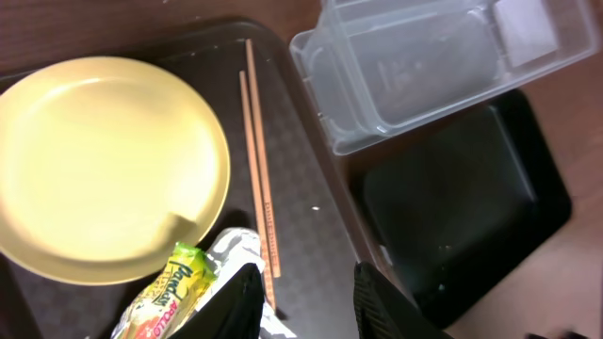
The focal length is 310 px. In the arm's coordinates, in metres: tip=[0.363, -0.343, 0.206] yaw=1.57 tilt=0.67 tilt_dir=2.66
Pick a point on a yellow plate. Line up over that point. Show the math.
Yellow plate: pixel (116, 161)
Going straight down, the gripper lands at: (229, 232)
Gap right in the image ≈ -0.094 m
Gap up in the image ≈ 0.059 m
Image right, in the arm's axes = (cos(yaw), sin(yaw)) = (cos(1.57), sin(1.57)) = (0.001, 1.000)
Image up, in the arm's axes = (-sin(yaw), cos(yaw)) = (-1.000, 0.001)
Move = gap right * image right + gap up * image up = -0.094 * (0.001, 1.000) + 0.059 * (-1.000, 0.001) = (-0.059, -0.094) m
New position = tip + move = (0.363, -0.343) + (-0.059, -0.094) = (0.304, -0.437) m
Distance to move = sqrt((-0.059)^2 + (-0.094)^2) = 0.111 m
Lined up to begin with (within 0.02 m)? 0.111 >= 0.02, so no
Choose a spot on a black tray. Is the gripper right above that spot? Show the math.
Black tray: pixel (465, 202)
Going straight down, the gripper lands at: (229, 232)
Gap right in the image ≈ 0.289 m
Gap up in the image ≈ 0.031 m
Image right, in the arm's axes = (cos(yaw), sin(yaw)) = (cos(1.57), sin(1.57)) = (0.001, 1.000)
Image up, in the arm's axes = (-sin(yaw), cos(yaw)) = (-1.000, 0.001)
Move = gap right * image right + gap up * image up = 0.289 * (0.001, 1.000) + 0.031 * (-1.000, 0.001) = (-0.031, 0.289) m
New position = tip + move = (0.363, -0.343) + (-0.031, 0.289) = (0.332, -0.054) m
Distance to move = sqrt((-0.031)^2 + 0.289^2) = 0.291 m
Lined up (within 0.02 m)? 0.291 >= 0.02, so no
